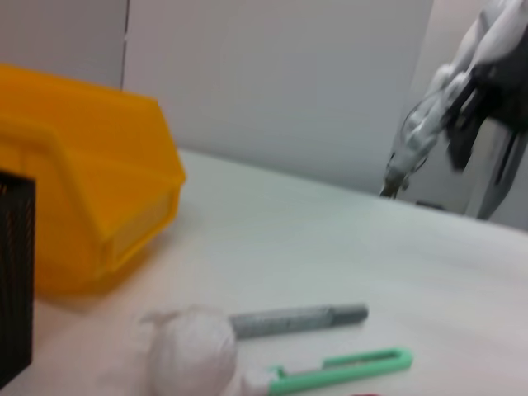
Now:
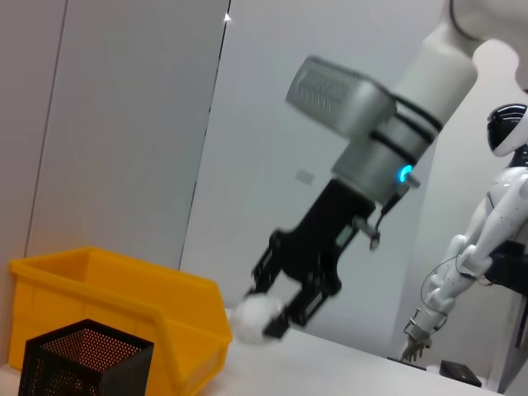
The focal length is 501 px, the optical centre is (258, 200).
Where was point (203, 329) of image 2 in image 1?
[144, 168]
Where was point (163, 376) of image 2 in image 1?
[77, 233]
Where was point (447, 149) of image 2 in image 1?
out of view
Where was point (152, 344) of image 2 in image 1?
[31, 182]
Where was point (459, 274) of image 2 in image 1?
[444, 108]
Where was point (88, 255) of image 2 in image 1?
out of view
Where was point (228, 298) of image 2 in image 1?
[184, 138]
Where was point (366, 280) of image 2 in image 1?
[358, 105]
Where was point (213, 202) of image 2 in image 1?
[155, 9]
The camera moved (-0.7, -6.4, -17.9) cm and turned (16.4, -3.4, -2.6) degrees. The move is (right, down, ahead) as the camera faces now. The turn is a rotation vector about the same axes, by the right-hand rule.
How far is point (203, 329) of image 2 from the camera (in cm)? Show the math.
Match in image 1: (144, 168)
Lens distortion: small
Corrected for the turn = (144, 168) rotated by (-16.4, 3.4, 2.6) degrees = (171, 308)
Disparity in x = 171 - 203 = -32 px
Pixels from centre = 171 - 258 = -87 px
Depth = (focal length * move right - pixels from centre * move ahead) / disparity = (501 * (-0.7) - (-87) * (-17.9)) / (-32) = (-350.7 - 1557.3) / (-32) = -1908 / (-32) = 59.6 cm
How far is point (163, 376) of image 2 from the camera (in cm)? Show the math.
Match in image 1: (77, 233)
Lens distortion: small
Corrected for the turn = (77, 233) rotated by (-16.4, 3.4, 2.6) degrees = (96, 374)
Disparity in x = 96 - 163 = -67 px
Pixels from centre = 96 - 258 = -162 px
Depth = (focal length * move right - pixels from centre * move ahead) / disparity = (501 * (-0.7) - (-162) * (-17.9)) / (-67) = (-350.7 - 2899.8) / (-67) = -3250.5 / (-67) = 48.5 cm
